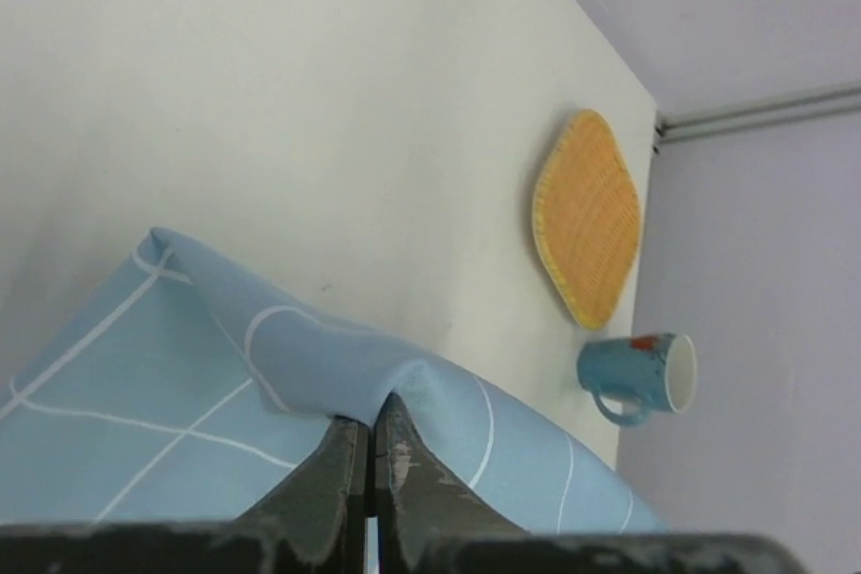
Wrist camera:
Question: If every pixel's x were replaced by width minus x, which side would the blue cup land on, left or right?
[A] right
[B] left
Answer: B

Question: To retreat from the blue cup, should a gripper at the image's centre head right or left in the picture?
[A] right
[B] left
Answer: B

